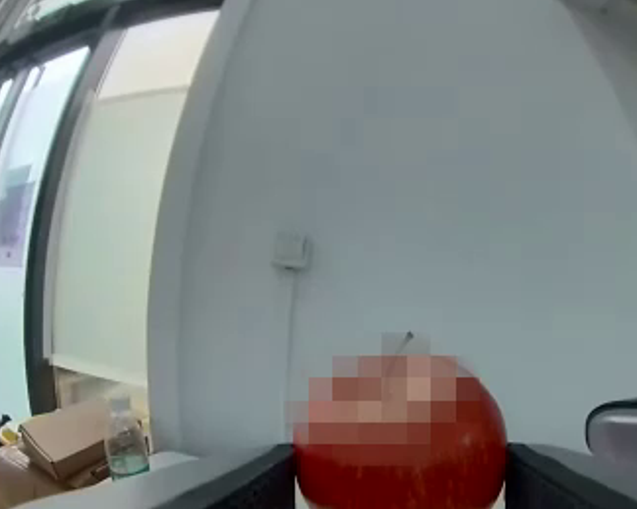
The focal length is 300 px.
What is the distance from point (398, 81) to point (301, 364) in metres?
0.79

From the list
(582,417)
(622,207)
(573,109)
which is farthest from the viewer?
(573,109)

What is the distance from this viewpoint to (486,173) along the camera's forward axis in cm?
68.9

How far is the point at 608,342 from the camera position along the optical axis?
0.56 metres

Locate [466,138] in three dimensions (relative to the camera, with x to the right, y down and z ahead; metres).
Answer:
(0.376, -0.323, 0.711)

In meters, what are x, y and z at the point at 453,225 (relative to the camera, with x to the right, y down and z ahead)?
(0.325, -0.081, 0.681)

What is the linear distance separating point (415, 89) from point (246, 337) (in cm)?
78.1

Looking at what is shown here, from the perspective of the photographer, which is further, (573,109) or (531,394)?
(573,109)

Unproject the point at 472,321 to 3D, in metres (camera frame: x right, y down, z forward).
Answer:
(0.368, 0.157, 0.634)

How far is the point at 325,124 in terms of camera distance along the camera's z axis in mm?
768

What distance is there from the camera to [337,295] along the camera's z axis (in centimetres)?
69.6

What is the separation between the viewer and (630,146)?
639 millimetres

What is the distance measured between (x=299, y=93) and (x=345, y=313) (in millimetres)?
596

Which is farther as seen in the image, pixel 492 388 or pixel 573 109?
pixel 573 109

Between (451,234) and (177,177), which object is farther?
(177,177)

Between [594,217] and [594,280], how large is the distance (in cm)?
19.1

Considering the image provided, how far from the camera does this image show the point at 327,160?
29.58 inches

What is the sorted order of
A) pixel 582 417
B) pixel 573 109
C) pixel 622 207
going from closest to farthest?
1. pixel 582 417
2. pixel 622 207
3. pixel 573 109

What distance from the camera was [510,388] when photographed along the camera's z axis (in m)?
0.59

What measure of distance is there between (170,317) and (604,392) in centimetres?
121.6

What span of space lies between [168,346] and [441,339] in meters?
0.68

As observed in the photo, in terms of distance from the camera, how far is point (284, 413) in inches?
26.32

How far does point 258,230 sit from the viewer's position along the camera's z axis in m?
0.75
